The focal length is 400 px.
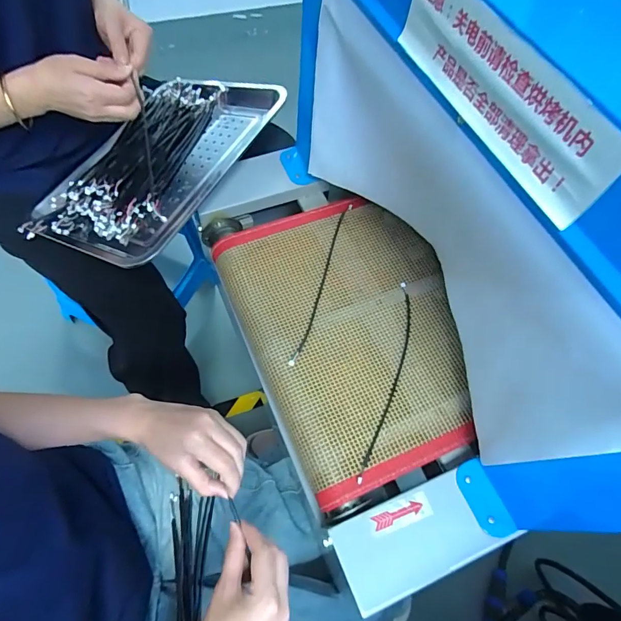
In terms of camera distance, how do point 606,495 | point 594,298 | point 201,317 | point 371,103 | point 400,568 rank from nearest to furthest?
1. point 594,298
2. point 606,495
3. point 400,568
4. point 371,103
5. point 201,317

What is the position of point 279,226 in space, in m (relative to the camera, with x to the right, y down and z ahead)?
(-0.049, -0.125, 0.611)

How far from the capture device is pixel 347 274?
57.6 cm

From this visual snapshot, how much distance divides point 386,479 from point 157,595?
298 mm

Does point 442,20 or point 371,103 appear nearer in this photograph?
point 442,20

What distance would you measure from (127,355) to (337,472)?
452 millimetres

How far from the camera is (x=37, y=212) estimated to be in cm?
62.4

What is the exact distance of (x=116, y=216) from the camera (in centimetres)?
59.2

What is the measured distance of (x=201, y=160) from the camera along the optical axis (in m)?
0.65

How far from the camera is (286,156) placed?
65.9 cm

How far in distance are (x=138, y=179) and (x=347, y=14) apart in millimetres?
365

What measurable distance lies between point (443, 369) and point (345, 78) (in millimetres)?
375

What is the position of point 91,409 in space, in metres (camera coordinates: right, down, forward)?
(-0.210, 0.095, 0.370)

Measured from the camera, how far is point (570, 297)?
11.35 inches

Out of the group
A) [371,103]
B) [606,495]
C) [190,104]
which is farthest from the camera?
[190,104]

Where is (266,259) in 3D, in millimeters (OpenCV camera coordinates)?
(-65, -72, 579)

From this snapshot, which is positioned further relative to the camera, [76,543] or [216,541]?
[216,541]

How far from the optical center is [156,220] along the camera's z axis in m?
0.59

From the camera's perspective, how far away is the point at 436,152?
388mm

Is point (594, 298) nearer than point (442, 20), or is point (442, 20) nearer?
point (594, 298)

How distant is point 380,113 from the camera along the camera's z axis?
0.46 meters

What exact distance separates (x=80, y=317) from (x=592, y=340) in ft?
3.74

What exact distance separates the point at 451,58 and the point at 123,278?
0.59 meters
